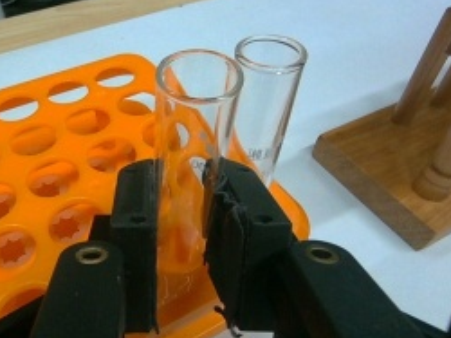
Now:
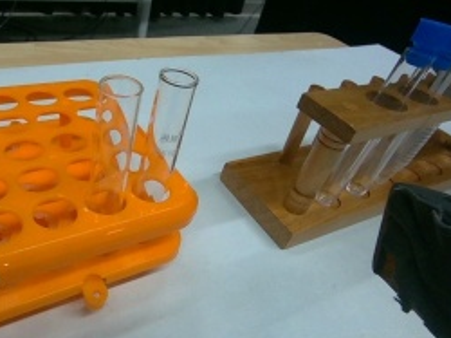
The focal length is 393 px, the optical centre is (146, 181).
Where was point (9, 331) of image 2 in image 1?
out of view
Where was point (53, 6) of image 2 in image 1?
out of view
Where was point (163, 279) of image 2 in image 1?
hidden
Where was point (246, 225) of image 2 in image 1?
[359, 219]
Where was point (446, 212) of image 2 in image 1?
on the gripper
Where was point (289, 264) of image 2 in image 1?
[431, 273]
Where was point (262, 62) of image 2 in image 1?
out of view
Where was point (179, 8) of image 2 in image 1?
out of view
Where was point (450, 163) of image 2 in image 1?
out of view
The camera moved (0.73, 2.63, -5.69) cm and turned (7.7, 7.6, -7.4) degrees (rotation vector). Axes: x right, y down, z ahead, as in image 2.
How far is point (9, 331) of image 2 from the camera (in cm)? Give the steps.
In image 1: out of view, so can't triangulate
Estimated depth ≈ 16.8 cm
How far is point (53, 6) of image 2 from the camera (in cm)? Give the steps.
In image 1: out of view, so can't triangulate
Estimated depth ≈ 202.6 cm
